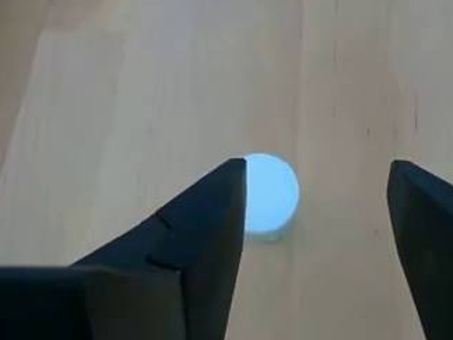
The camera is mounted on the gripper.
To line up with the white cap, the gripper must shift left.
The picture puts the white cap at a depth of 6 in.
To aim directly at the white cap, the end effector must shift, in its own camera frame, down.
